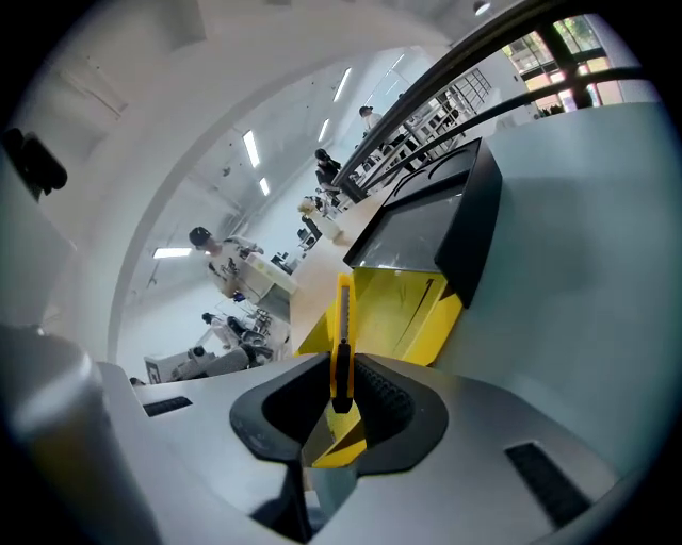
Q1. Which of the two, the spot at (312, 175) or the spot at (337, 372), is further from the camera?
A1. Looks like the spot at (312, 175).

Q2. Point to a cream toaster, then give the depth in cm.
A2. I can't spot any cream toaster.

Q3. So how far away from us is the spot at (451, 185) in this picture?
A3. 17.0 centimetres, roughly.

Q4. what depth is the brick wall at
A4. This photo doesn't show any brick wall.

